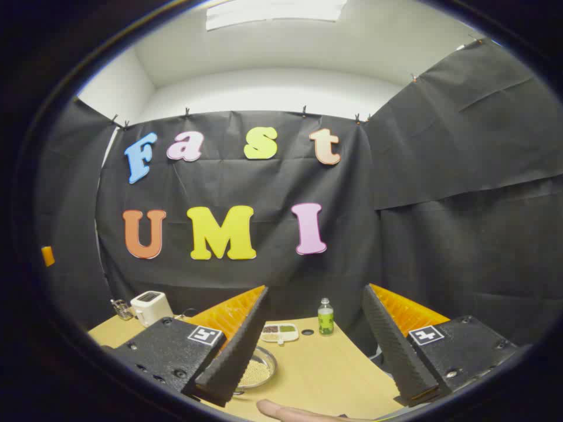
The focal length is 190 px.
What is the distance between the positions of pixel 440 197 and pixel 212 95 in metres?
2.100

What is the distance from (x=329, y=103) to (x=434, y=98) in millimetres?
961

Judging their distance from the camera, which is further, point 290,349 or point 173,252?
point 173,252

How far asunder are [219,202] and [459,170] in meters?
1.122

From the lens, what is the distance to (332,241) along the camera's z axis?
1040mm

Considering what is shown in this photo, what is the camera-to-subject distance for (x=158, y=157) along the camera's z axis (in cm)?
94.7

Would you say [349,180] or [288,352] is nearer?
[288,352]

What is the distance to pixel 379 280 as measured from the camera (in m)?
0.984

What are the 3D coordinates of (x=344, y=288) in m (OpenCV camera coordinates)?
(0.362, 0.527, 1.000)

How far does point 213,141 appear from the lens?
40.24 inches

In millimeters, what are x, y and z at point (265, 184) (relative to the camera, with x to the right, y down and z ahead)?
(-92, -163, 1039)

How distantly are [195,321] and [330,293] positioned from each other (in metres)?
1.071

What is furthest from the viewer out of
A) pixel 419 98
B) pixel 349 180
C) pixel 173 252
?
pixel 349 180

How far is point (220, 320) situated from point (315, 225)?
3.158ft

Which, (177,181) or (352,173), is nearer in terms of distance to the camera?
(177,181)

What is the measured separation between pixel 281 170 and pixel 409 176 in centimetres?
69.5

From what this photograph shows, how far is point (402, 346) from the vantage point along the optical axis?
0.176 ft

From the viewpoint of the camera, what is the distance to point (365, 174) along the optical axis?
111.2 centimetres

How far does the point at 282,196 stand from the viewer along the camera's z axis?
102.6 centimetres

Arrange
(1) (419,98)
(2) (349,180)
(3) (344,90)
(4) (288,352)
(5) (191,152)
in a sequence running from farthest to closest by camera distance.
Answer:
(3) (344,90) > (2) (349,180) > (5) (191,152) > (1) (419,98) > (4) (288,352)

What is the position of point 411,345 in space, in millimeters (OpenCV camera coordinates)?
(59, 75, 51)

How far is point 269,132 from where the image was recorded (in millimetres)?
1083

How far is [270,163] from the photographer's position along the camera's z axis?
41.60 inches
